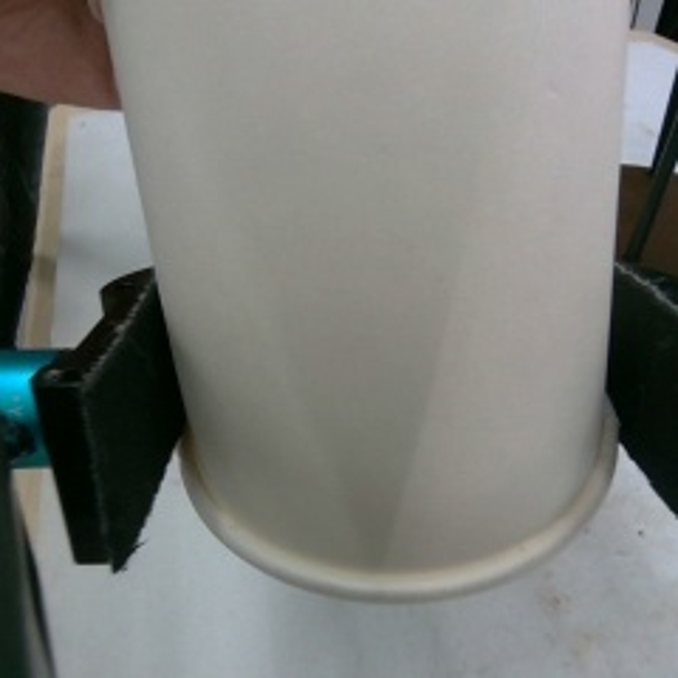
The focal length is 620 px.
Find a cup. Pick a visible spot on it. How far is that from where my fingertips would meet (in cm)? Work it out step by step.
Where the fingertips would meet: pixel (389, 374), depth ~ 11.2 cm
Cup: pixel (379, 255), depth ~ 6.8 cm
Forward = object depth - fingertip depth = 6.8 - 11.2 = -4.4 cm
Right of the fingertips ~ -0.5 cm
Down from the fingertips ~ -1.6 cm
Distance = sqrt(forward**2 + right**2 + down**2) = sqrt((-4.4)**2 + (-0.5)**2 + (-1.6)**2) = 4.7 cm
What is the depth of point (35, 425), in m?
0.08
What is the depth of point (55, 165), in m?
0.39
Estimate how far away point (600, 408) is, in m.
0.09
